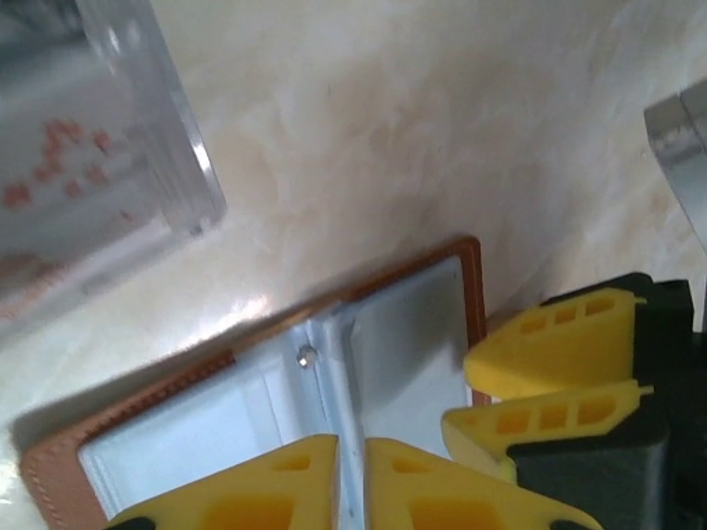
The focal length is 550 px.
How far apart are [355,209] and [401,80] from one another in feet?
0.140

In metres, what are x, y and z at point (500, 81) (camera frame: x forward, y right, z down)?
(0.197, 0.053, -0.066)

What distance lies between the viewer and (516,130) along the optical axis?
0.209 metres

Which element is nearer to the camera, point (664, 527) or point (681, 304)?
point (664, 527)

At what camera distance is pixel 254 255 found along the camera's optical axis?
0.157 metres

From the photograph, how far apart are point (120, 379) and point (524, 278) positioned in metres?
0.166

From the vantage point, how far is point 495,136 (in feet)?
0.666

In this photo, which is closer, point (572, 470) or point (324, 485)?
point (324, 485)

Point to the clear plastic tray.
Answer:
(122,189)

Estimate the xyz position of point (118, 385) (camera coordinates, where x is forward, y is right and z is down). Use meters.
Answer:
(0.143, -0.062, 0.031)

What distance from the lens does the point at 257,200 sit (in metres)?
0.153

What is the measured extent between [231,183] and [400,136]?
0.060 metres

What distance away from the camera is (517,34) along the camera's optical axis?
0.196m

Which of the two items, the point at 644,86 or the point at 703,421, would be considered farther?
the point at 644,86

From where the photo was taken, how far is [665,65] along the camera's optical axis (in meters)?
0.259

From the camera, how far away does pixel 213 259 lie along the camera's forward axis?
0.491 ft

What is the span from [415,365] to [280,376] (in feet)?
0.179

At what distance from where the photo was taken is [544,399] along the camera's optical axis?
6.16 inches
